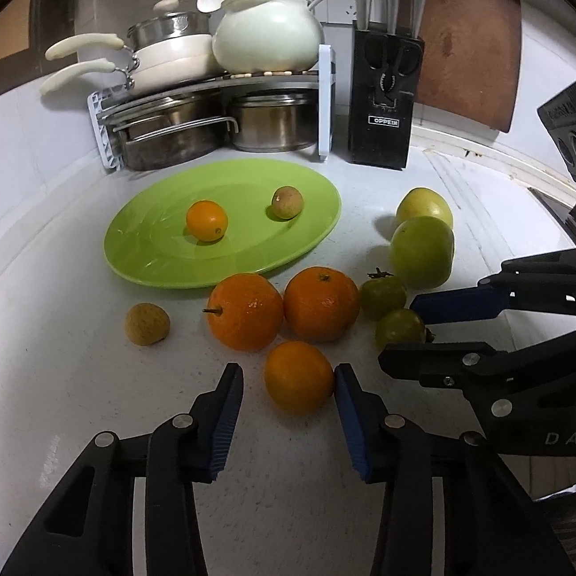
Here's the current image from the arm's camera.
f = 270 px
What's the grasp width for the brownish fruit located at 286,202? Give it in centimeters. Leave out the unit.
2.9
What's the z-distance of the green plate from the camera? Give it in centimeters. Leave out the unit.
18.1
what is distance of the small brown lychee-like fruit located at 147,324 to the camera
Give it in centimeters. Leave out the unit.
14.1
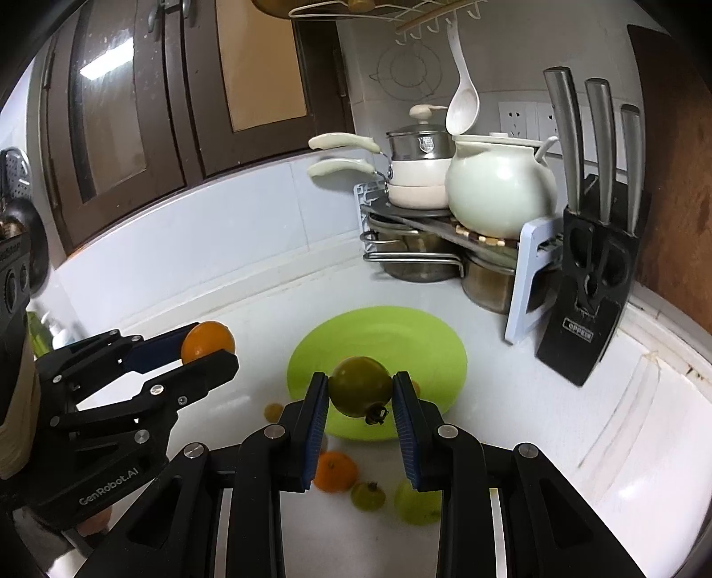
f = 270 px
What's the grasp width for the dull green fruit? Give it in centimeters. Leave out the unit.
2.8
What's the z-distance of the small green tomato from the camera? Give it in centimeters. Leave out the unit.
18.9
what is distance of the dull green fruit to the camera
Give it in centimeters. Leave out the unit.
11.0
